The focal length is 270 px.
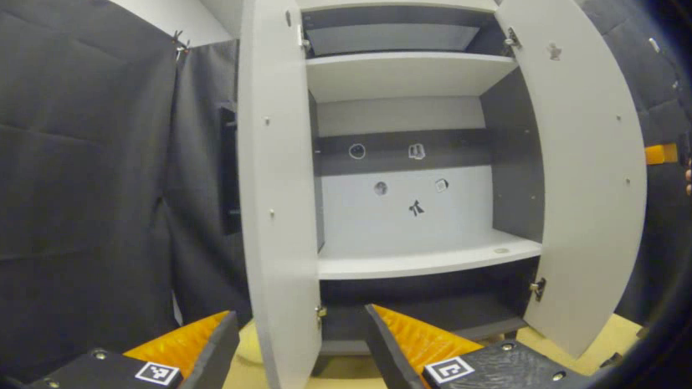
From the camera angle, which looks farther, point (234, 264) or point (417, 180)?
point (234, 264)

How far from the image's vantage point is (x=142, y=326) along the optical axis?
712mm

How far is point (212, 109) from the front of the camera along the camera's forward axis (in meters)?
1.051

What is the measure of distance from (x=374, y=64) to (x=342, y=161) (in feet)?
1.093

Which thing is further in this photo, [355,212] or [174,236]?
[174,236]

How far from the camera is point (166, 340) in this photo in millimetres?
91

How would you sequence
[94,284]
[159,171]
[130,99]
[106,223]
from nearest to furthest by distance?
[94,284]
[106,223]
[130,99]
[159,171]

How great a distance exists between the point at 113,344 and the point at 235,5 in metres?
3.481

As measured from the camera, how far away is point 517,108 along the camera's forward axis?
21.45 inches

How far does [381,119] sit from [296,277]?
1.998 feet

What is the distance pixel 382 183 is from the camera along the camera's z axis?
77.3 cm

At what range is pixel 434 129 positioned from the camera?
75.9 centimetres

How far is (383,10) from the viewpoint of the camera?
518 millimetres

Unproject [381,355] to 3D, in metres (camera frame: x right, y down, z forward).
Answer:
(0.022, 0.093, 0.114)

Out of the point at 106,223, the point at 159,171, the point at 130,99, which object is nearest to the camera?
the point at 106,223

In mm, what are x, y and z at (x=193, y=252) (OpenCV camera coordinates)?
(-642, 296, 993)

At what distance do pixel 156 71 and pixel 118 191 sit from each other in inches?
27.64

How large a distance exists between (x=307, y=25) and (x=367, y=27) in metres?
0.166

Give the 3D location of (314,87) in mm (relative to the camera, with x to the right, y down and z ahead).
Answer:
(-76, -320, 650)

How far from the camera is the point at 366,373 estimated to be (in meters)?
0.540

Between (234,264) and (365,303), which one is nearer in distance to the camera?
(365,303)

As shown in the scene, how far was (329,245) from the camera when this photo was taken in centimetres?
75.6

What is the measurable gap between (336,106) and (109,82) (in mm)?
902
